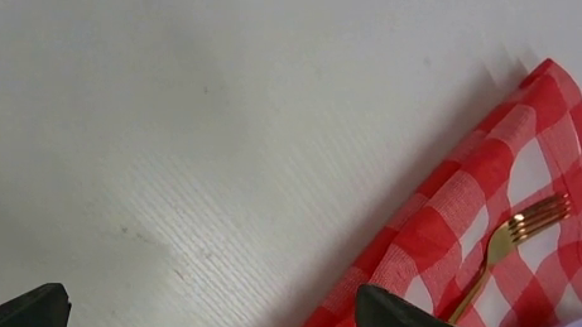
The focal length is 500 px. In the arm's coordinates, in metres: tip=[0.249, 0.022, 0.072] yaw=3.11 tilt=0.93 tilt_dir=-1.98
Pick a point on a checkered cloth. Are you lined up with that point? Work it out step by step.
Checkered cloth: pixel (532, 150)
Going straight down, the gripper lands at: (150, 269)
Offset right in the image ≈ 0.203 m
Offset up in the image ≈ 0.057 m
Image right, in the arm's axes = (cos(yaw), sin(yaw)) = (cos(3.11), sin(3.11)) = (-1.000, 0.032)
Image up, in the arm's axes = (-sin(yaw), cos(yaw)) = (-0.032, -1.000)
Move = offset right × image right + offset up × image up = 0.203 × (-1.000, 0.032) + 0.057 × (-0.032, -1.000) = (-0.205, -0.051) m
Target = tip + move = (0.249, 0.022) + (-0.205, -0.051) = (0.044, -0.029) m
Length of the move = √((-0.205)² + (-0.051)²) = 0.211 m
Lined up (within 0.02 m)? 0.211 ≥ 0.02, so no
